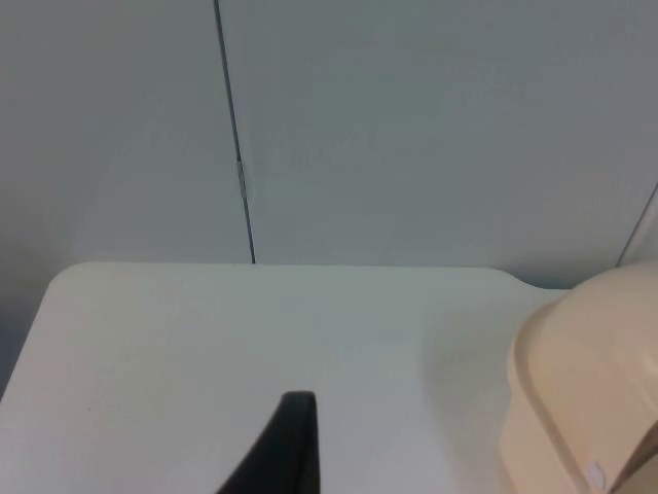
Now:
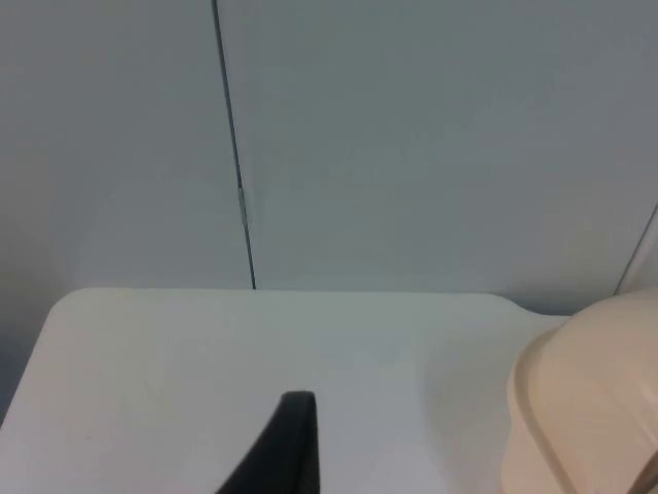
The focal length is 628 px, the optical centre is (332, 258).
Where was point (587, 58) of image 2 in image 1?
[592, 27]
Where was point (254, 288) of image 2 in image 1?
[253, 262]
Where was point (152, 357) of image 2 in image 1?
[152, 331]
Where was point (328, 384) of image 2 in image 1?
[328, 357]
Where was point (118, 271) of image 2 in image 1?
[117, 244]
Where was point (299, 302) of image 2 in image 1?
[299, 276]
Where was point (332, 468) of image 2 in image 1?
[332, 440]
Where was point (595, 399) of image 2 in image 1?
[596, 371]
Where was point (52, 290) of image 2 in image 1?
[51, 264]
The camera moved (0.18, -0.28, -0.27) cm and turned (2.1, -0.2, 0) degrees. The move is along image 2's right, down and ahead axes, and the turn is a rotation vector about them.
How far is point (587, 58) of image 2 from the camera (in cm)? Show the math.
Same point in image 1: (592, 27)
Lens distortion: small
With the camera's turn undone = (592, 27) rotated by (-2.1, 0.2, 0) degrees = (591, 52)
Shift in y = 52 − 58 = -6 px, too small to triangulate
Depth ≈ 49.8 cm
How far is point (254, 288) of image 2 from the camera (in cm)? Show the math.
Same point in image 1: (253, 262)
Lens distortion: small
With the camera's turn undone = (253, 262) rotated by (-2.1, 0.2, 0) degrees = (255, 285)
Shift in y = 285 − 288 = -3 px, too small to triangulate
Depth ≈ 71.0 cm
